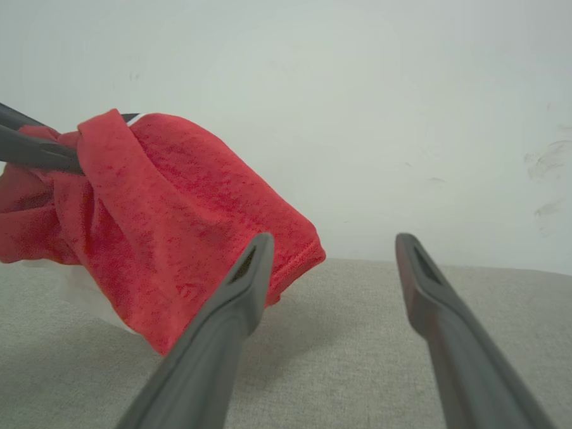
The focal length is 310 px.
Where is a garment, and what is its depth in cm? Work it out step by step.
Position in the image: (154, 220)
Edges: (103, 293), (181, 118)
Apparent span = sqrt((181 - 103)^2 + (293 - 118)^2) = 192 px
Physical span: about 11.2 cm
Distance from the camera = focal length * physical span / apparent span = 310 * 11.2 / 192 = 18.1 cm
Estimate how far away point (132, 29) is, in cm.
51.4
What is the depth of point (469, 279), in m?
0.384
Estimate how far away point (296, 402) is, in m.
0.224
